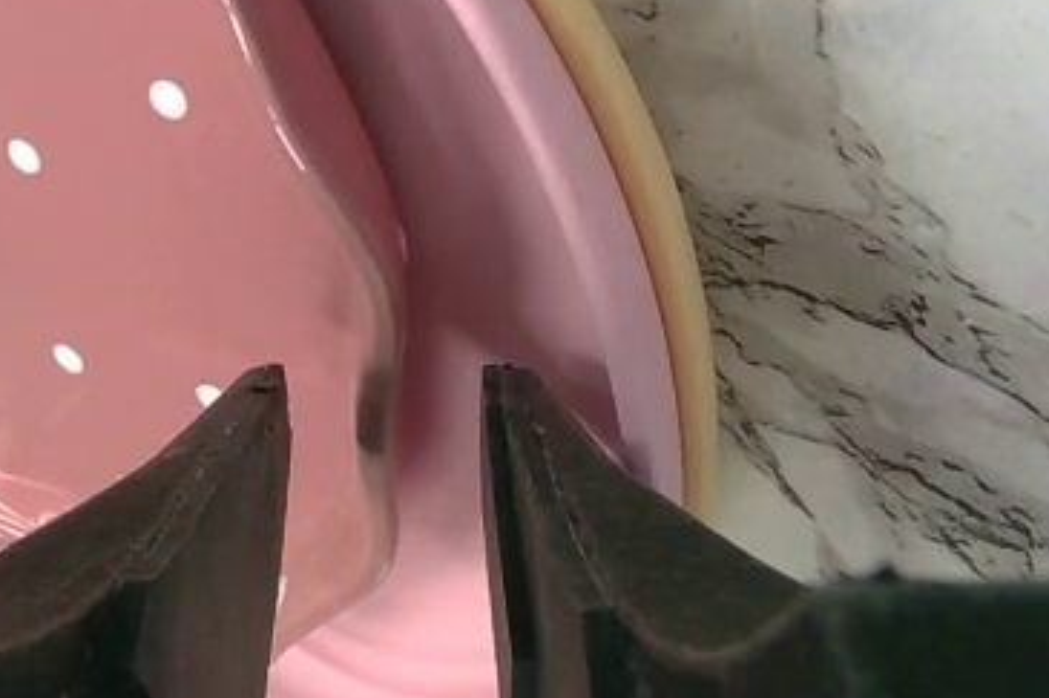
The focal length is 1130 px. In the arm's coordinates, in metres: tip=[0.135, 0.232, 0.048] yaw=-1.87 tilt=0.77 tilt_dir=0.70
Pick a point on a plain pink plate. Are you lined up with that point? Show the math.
Plain pink plate: at (498, 294)
Going straight down, the gripper lands at: (390, 394)
Offset right in the picture ≈ 0.005 m
Offset up in the picture ≈ 0.009 m
Picture right, in the arm's axes = (cos(yaw), sin(yaw)) = (cos(-1.87), sin(-1.87)) = (-0.295, -0.956)
Picture up, in the arm's axes = (-sin(yaw), cos(yaw)) = (0.956, -0.295)
Move = offset right × picture right + offset up × picture up = 0.005 × (-0.295, -0.956) + 0.009 × (0.956, -0.295) = (0.007, -0.007) m
Target = tip + move = (0.135, 0.232) + (0.007, -0.007) = (0.142, 0.225) m
Distance to move = √(0.007² + (-0.007)²) = 0.010 m
Lined up (within 0.02 m)? 0.010 < 0.02, so yes
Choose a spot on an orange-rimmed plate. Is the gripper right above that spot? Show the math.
Orange-rimmed plate: at (642, 193)
Going straight down, the gripper lands at: (390, 394)
Offset right in the picture ≈ 0.032 m
Offset up in the picture ≈ 0.036 m
Picture right, in the arm's axes = (cos(yaw), sin(yaw)) = (cos(-1.87), sin(-1.87)) = (-0.295, -0.956)
Picture up, in the arm's axes = (-sin(yaw), cos(yaw)) = (0.956, -0.295)
Move = offset right × picture right + offset up × picture up = 0.032 × (-0.295, -0.956) + 0.036 × (0.956, -0.295) = (0.025, -0.041) m
Target = tip + move = (0.135, 0.232) + (0.025, -0.041) = (0.160, 0.191) m
Distance to move = √(0.025² + (-0.041)²) = 0.048 m
Lined up (within 0.02 m)? 0.048 ≥ 0.02, so no
